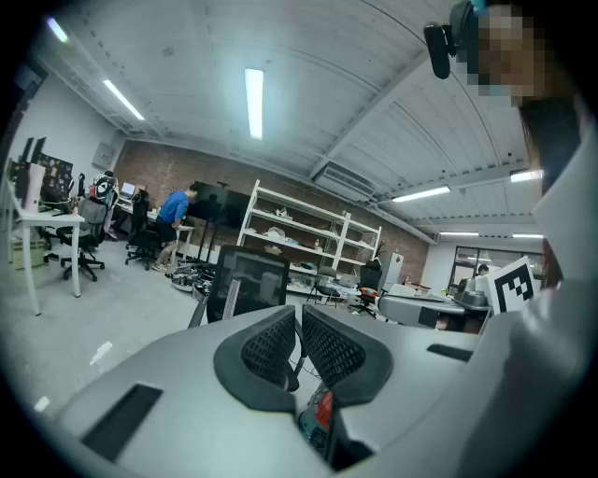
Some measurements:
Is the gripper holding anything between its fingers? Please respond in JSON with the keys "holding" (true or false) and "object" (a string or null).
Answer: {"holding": false, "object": null}
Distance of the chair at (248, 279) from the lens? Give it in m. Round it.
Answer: 0.9
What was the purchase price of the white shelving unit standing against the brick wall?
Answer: The price of the shelving unit cannot be determined from the photo.
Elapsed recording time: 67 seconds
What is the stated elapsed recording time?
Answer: 67 seconds
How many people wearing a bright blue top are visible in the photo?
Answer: There is one person wearing a bright blue top.
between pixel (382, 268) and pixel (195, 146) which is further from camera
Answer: pixel (382, 268)
